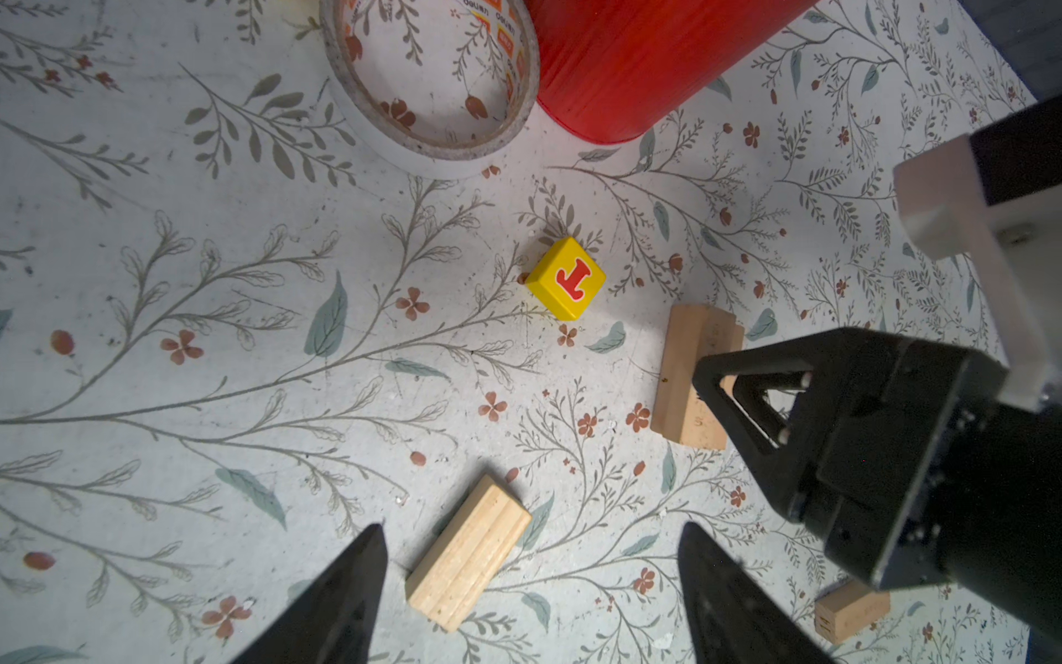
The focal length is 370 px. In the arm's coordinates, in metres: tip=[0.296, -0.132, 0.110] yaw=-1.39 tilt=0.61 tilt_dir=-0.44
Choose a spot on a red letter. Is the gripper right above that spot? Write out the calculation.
Red letter: pixel (569, 282)
Going straight down, the gripper lands at: (452, 445)
Gap right in the picture ≈ 0.054 m
Gap up in the picture ≈ 0.075 m
Picture right, in the arm's axes = (cos(yaw), sin(yaw)) = (cos(-1.39), sin(-1.39)) = (0.180, -0.984)
Picture up, in the arm's axes = (-sin(yaw), cos(yaw)) = (0.984, 0.180)
Move = gap right * picture right + gap up * picture up = 0.054 * (0.180, -0.984) + 0.075 * (0.984, 0.180) = (0.084, -0.040) m
Target = tip + move = (0.296, -0.132) + (0.084, -0.040) = (0.380, -0.172) m
Length of the move = sqrt(0.084^2 + (-0.040)^2) = 0.093 m
Lined up (within 0.02 m)? 0.093 >= 0.02, so no
